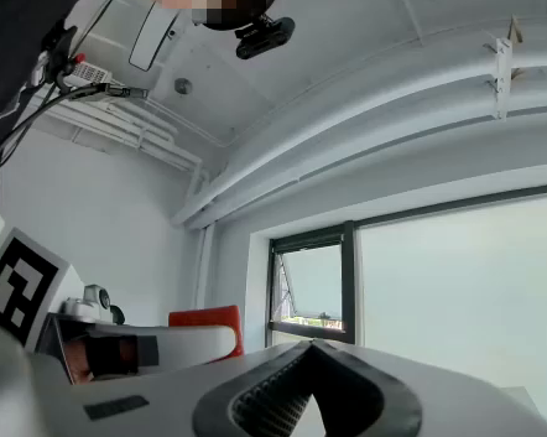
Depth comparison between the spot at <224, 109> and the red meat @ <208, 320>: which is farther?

The spot at <224, 109>.

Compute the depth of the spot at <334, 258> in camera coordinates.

1.48 m.

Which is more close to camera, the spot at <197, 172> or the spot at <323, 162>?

The spot at <323, 162>.

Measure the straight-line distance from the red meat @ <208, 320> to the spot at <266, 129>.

2.04 m.

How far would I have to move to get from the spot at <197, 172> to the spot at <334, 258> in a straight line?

1.92 m.

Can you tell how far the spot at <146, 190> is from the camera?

2.18 m.

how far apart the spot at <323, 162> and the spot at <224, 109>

1.72 m.

